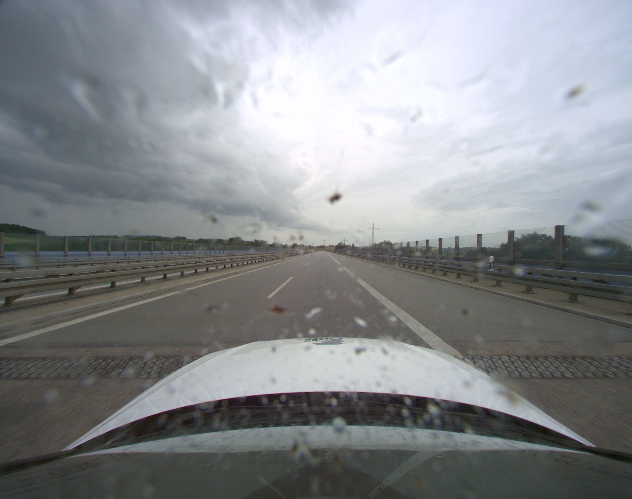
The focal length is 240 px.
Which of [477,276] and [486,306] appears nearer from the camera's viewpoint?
[486,306]

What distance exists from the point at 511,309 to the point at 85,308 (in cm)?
1072

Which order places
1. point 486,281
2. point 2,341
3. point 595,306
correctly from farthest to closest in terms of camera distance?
point 486,281 → point 595,306 → point 2,341

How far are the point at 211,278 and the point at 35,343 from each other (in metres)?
9.19

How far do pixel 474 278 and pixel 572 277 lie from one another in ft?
13.3

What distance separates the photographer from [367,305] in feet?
20.9

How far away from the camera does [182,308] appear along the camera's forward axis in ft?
20.3

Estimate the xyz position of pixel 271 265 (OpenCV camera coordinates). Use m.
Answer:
(-4.81, 1.75, 23.51)

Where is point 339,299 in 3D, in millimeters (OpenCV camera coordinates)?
(563, 1528, 7185)

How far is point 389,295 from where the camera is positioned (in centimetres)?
766

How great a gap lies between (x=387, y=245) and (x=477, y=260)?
58.3 feet

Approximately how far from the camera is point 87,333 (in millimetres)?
4384

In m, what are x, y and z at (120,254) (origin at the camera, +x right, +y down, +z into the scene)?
(-21.78, 0.62, 25.73)

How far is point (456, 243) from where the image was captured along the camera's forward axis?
1387 cm

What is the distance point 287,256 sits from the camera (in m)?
47.5

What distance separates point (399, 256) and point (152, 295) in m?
17.8

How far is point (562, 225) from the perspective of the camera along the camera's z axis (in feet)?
25.7

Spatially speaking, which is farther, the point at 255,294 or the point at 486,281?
the point at 486,281

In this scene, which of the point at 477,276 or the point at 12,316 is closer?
the point at 12,316

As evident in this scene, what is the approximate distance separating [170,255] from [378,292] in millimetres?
32981

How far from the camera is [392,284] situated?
10.0m

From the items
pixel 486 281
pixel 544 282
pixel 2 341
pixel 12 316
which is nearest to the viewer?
pixel 2 341

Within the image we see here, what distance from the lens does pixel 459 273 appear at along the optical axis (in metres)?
11.6
